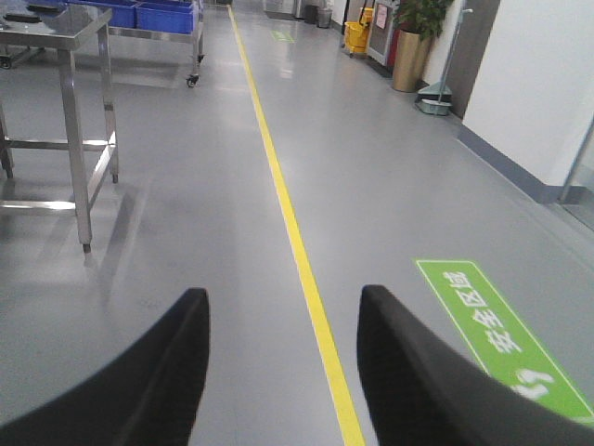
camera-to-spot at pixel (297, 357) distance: 140cm
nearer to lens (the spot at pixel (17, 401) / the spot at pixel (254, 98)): the spot at pixel (17, 401)
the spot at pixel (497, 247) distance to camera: 214cm
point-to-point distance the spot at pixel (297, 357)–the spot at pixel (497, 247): 122cm
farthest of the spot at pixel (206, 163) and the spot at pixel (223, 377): the spot at pixel (206, 163)
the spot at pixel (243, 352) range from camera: 140cm
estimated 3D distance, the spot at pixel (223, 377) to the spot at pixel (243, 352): 11cm
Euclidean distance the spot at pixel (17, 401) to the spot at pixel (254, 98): 285cm
